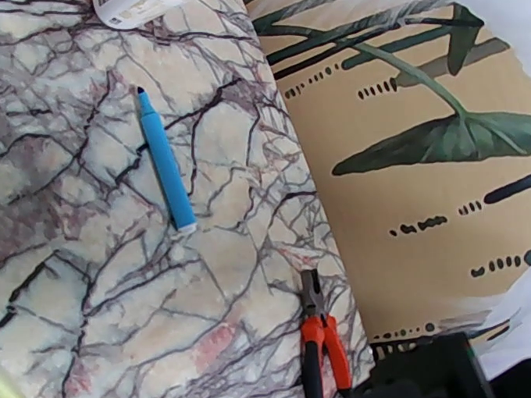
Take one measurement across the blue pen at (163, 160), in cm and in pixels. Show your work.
Physical size ~ 12.3 cm
Opposite edges: (138, 87), (188, 232)
Size in pixels = sqrt((188 - 138)**2 + (232 - 87)**2) = 153 px
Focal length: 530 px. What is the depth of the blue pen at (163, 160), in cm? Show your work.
Distance = focal length * physical size / size in pixels = 530 * 12.3 / 153 = 42.6 cm
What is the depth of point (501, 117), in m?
0.586
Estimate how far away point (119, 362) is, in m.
0.325
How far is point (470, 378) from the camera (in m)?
0.148
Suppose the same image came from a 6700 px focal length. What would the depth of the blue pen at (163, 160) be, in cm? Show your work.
Distance = focal length * physical size / size in pixels = 6700 * 12.3 / 153 = 538.6 cm
